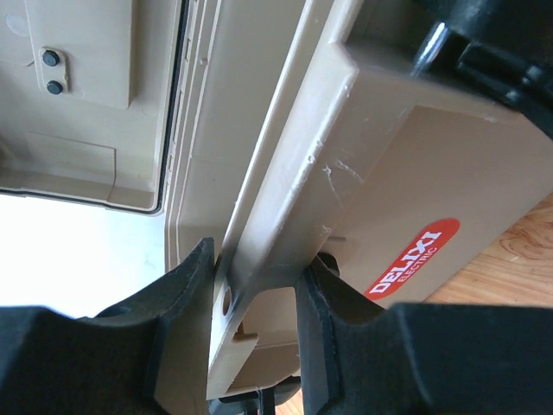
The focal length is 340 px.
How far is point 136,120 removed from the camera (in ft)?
1.174

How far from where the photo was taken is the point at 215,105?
1.002 ft

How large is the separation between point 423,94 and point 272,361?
16.9 centimetres

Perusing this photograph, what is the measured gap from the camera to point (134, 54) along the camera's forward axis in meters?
0.312

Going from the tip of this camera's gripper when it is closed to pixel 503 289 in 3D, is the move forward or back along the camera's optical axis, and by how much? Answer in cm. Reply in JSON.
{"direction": "forward", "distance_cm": 5.7}

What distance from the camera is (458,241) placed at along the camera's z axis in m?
0.186

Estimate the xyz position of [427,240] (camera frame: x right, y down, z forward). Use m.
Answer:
(0.077, 0.018, 0.168)

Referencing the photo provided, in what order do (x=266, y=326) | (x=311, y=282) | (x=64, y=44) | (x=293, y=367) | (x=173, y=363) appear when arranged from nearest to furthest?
(x=173, y=363)
(x=311, y=282)
(x=266, y=326)
(x=293, y=367)
(x=64, y=44)

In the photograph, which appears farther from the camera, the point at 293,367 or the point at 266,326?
the point at 293,367

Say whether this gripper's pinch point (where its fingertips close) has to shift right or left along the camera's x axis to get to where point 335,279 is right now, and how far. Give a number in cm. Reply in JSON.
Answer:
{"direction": "right", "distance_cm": 2.5}

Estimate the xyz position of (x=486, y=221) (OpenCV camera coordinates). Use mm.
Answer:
(115, 9, 180)

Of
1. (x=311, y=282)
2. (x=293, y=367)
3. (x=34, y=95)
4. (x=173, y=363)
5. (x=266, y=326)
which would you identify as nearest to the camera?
(x=173, y=363)

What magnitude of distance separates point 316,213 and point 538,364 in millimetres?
66

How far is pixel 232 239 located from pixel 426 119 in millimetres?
74

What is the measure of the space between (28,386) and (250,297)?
0.083 meters

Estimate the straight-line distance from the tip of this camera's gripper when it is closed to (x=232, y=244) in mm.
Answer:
29

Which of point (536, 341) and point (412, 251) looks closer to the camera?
point (536, 341)

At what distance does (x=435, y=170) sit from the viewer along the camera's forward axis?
12.5cm

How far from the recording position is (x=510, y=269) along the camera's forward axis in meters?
0.203

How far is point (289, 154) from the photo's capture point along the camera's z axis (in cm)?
8.8

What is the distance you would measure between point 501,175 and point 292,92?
0.373 ft

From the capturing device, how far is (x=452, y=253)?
19.6 cm

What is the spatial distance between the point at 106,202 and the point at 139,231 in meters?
0.385

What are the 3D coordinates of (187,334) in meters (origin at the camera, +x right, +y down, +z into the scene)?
(-0.022, 0.033, 0.087)

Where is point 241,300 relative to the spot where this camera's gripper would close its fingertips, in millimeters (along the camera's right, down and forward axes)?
(-5, 13, -33)

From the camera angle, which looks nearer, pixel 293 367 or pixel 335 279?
pixel 335 279

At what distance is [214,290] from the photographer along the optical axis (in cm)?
13.3
